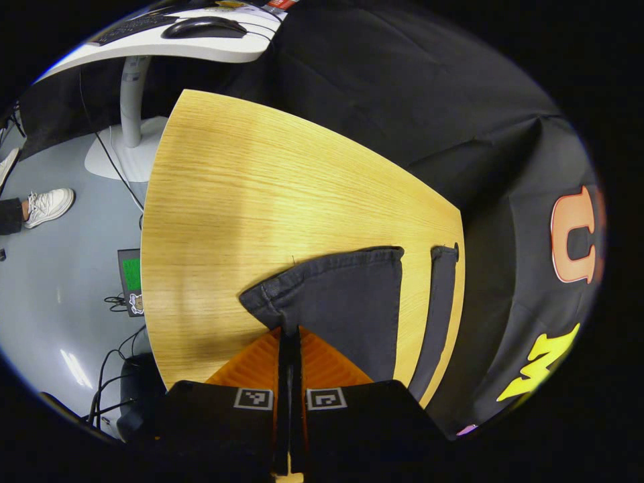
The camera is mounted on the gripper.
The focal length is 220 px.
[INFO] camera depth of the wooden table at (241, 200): 13 centimetres.
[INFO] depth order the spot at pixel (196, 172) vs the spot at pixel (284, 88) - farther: The spot at pixel (284, 88).
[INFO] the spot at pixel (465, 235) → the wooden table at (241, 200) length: 71 centimetres.
